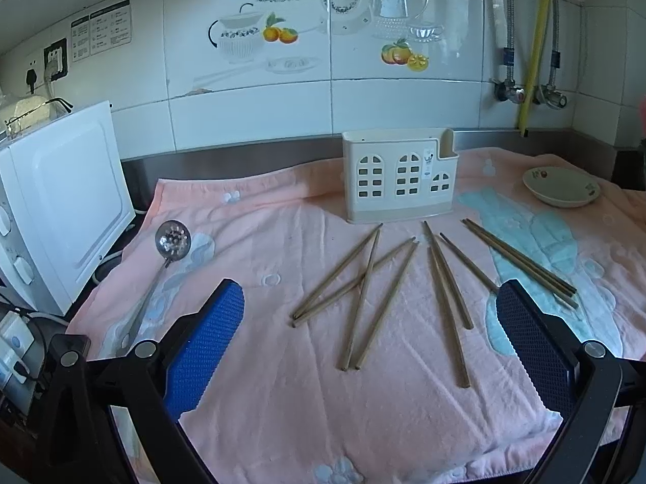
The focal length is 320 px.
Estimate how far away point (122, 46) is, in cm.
42.1
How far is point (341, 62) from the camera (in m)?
0.558
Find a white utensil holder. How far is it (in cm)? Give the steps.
Pixel: (399, 174)
Edges: (345, 177), (455, 172)
Span in the image = sqrt((455 - 345)^2 + (177 - 172)^2) = 110 px
Real span ≈ 18.7 cm
Depth = focal length * real span / span in the image = 320 * 18.7 / 110 = 54.4 cm
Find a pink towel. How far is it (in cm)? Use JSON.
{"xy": [283, 427], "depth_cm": 20.5}
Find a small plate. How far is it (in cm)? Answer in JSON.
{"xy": [561, 187], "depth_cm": 60.9}
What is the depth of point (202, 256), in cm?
42.4
